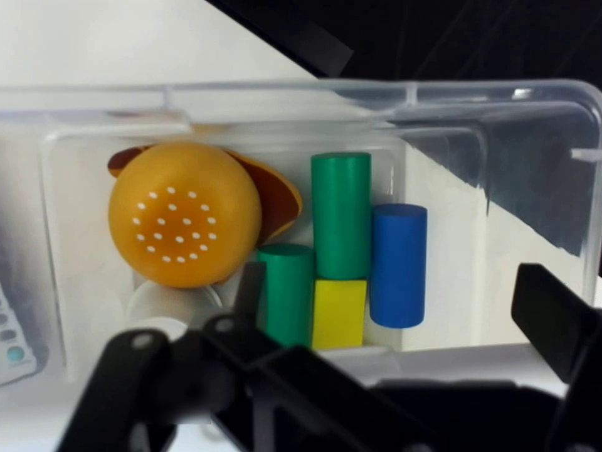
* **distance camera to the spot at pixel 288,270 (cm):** 22
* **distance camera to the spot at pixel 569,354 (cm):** 13
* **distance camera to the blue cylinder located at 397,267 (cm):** 23
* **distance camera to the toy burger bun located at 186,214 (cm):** 20
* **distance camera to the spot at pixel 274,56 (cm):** 23
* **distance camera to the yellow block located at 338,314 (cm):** 24
